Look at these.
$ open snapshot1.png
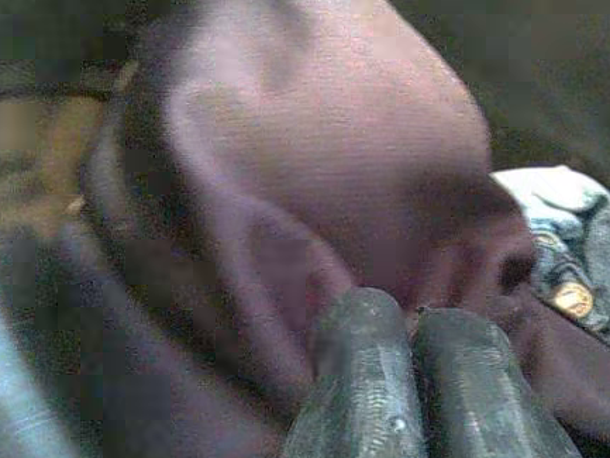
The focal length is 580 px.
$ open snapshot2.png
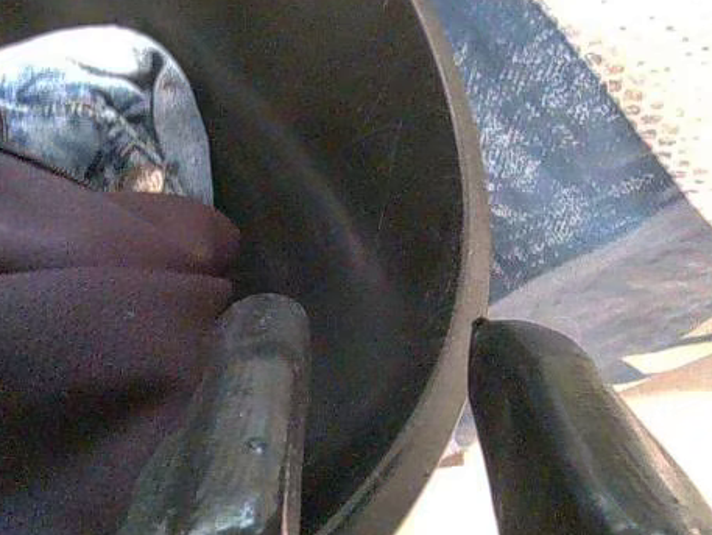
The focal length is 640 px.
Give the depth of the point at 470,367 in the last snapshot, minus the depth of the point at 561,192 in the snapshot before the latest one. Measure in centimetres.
-21.9 centimetres
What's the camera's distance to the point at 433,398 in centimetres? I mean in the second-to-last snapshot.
Approximately 6.7 centimetres
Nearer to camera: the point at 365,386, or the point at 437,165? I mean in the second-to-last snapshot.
The point at 365,386
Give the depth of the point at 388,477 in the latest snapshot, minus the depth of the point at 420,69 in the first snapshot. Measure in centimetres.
-9.4 centimetres
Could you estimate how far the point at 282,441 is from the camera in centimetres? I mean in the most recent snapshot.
Approximately 6.2 centimetres
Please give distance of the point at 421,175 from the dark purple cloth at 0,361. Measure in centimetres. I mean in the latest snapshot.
Approximately 10.4 centimetres
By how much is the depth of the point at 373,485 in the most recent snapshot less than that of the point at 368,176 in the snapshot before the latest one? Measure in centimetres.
7.1 centimetres
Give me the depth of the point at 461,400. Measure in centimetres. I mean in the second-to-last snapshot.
Approximately 6.3 centimetres
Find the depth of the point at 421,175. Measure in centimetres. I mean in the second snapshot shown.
Approximately 16.1 centimetres
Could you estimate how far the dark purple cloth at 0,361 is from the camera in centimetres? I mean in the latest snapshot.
Approximately 9.5 centimetres
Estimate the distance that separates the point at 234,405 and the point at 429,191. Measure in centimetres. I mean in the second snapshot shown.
Approximately 10.3 centimetres
